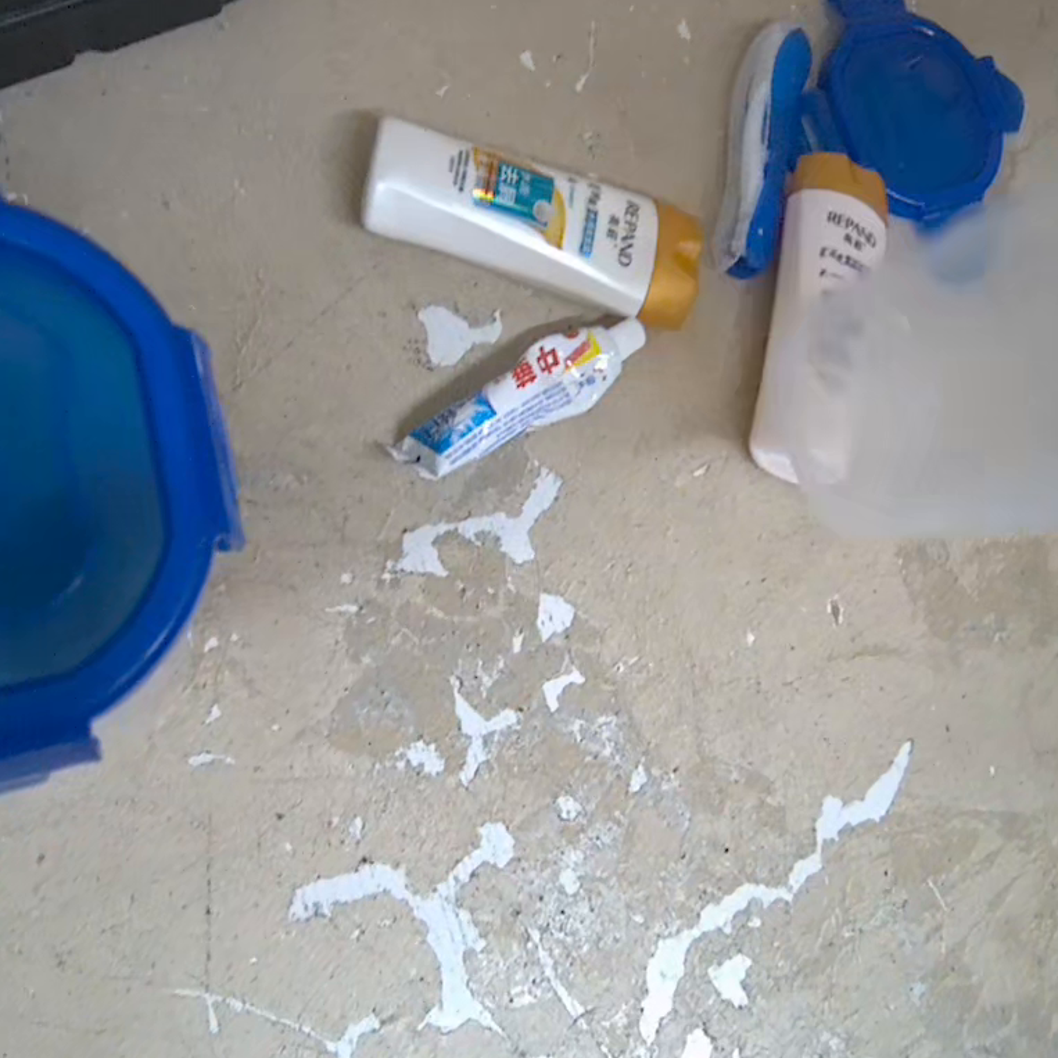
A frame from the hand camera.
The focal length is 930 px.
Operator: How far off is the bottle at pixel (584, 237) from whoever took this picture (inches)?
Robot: 12.5 inches
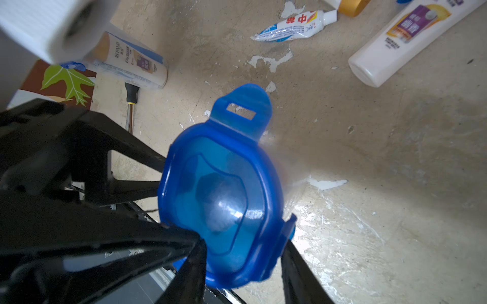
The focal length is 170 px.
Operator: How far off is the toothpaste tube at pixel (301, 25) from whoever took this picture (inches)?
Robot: 8.3 inches
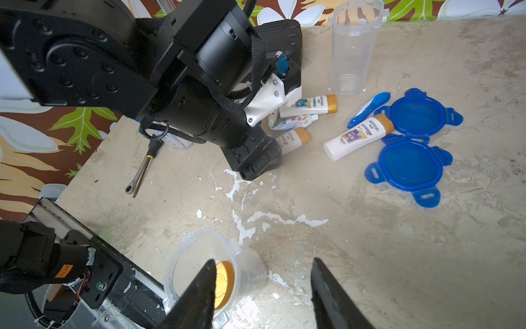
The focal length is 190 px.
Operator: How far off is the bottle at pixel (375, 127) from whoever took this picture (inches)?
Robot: 12.9 inches
